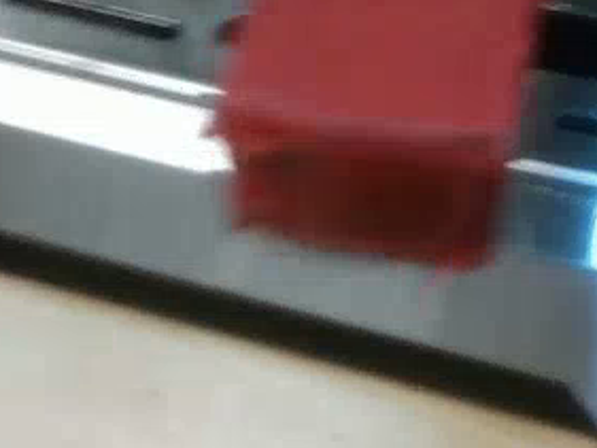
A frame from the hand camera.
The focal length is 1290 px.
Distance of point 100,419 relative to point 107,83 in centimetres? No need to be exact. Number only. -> 7
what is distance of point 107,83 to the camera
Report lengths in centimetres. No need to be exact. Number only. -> 24
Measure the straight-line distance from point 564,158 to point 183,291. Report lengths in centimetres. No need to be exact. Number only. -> 9
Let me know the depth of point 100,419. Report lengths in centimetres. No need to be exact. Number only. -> 26
